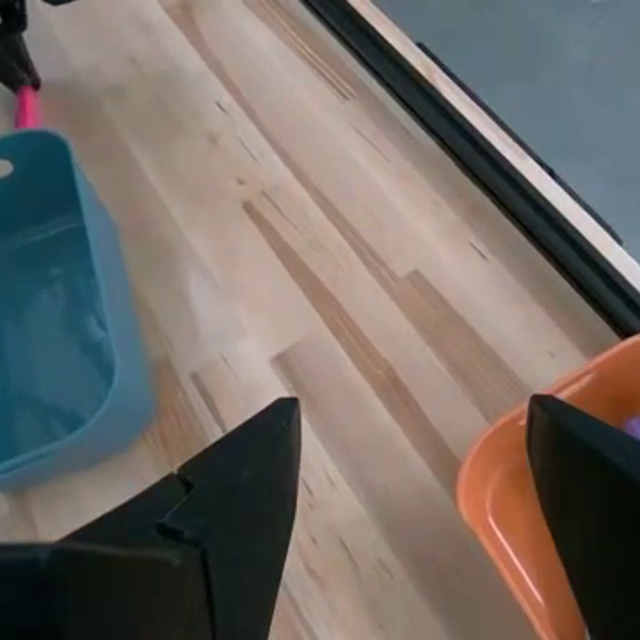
**For a person standing where the camera is and facing the same way, which hand, right or left, is nearer to the glossy teal plastic bin seen at <22, 372>?**
left

**To centre the glossy teal plastic bin seen at <22, 372> in a zoomed-in view, which direction should the image itself be dragged, right or left?**
right

